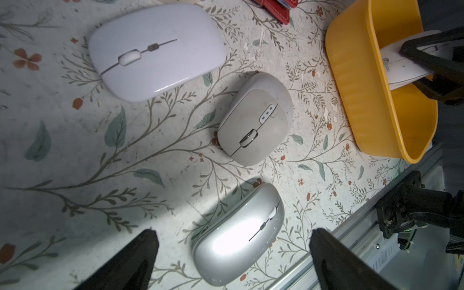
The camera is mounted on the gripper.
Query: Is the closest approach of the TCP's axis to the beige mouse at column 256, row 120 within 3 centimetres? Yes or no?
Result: No
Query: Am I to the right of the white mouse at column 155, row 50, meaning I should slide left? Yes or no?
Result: Yes
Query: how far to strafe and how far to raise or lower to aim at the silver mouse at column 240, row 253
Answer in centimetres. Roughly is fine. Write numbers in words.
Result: Right by one centimetre; down by seven centimetres
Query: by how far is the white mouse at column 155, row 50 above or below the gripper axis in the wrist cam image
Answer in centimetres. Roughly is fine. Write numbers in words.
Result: Up by nine centimetres
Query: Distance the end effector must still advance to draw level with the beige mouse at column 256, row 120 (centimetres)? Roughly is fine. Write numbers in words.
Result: Eight centimetres
